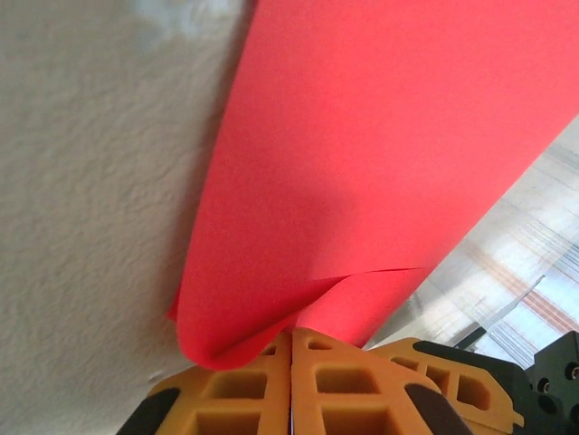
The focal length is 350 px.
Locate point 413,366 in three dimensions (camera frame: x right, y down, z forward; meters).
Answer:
(0.048, 0.057, 0.132)

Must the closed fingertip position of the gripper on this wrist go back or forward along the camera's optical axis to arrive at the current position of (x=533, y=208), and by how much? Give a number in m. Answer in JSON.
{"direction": "forward", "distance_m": 0.084}

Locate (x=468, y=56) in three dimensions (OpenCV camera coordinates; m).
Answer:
(0.034, -0.030, 0.066)

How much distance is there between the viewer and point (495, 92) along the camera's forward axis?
0.080 meters

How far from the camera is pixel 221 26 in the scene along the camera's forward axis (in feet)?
0.112

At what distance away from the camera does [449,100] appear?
0.234ft

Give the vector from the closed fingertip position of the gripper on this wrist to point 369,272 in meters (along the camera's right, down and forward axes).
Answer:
(0.023, -0.018, 0.008)

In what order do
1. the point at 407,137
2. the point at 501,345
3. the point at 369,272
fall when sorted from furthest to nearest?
the point at 501,345 > the point at 369,272 > the point at 407,137

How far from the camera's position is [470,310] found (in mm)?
300

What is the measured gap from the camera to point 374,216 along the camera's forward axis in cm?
8.3

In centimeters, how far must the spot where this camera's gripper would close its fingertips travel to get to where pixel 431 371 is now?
6.9

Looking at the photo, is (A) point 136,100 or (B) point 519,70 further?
(B) point 519,70

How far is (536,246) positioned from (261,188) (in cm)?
31.0

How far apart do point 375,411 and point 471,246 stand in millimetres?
118

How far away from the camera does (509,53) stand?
7.3cm

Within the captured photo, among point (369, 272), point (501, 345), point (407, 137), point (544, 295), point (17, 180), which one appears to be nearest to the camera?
point (17, 180)

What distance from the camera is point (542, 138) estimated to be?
0.356ft

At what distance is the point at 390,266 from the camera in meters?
0.109

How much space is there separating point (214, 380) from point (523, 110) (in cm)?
9.9

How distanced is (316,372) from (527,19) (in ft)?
0.264

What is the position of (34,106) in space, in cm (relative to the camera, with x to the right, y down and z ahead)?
(-2.1, -0.9, 2.9)

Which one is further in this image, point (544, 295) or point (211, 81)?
point (544, 295)

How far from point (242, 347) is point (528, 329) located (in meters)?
0.726

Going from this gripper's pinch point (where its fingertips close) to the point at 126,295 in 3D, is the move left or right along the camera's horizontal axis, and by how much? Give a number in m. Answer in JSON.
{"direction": "left", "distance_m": 0.024}

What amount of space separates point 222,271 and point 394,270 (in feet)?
0.231

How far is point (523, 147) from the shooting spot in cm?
10.6

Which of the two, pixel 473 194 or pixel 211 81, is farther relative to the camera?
pixel 473 194
